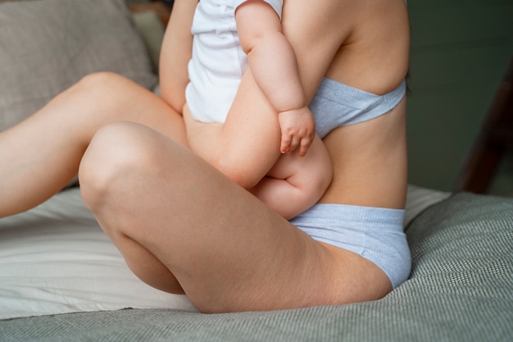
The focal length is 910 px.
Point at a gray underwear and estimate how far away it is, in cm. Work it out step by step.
Pixel: (362, 234)
Edge pixels: (306, 211), (410, 255)
Apparent span = √((410 - 306)² + (255 - 211)²) = 113 px
True span ≈ 20.0 cm
Depth = focal length · true span / apparent span = 910 · 20.0 / 113 = 161.1 cm
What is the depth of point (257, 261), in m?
1.419
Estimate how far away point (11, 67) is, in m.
2.163
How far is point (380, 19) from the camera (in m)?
1.531
